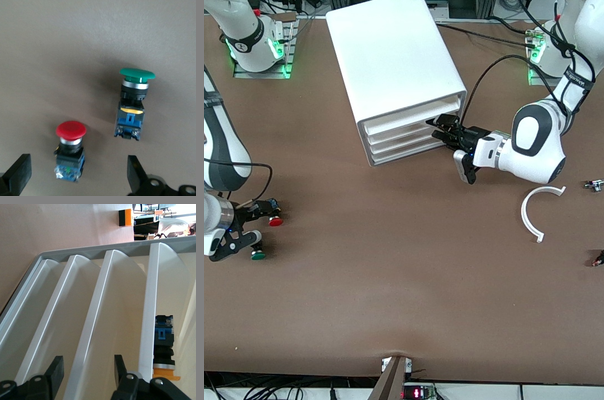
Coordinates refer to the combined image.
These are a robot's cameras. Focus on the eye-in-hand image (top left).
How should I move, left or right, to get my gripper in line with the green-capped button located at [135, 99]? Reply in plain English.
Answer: Hmm, right.
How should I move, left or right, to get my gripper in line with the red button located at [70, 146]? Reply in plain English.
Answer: Hmm, left.
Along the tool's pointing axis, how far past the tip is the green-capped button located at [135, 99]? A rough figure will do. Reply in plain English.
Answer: That'd be 2 cm.
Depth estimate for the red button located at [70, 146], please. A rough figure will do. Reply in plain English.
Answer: Approximately 21 cm.
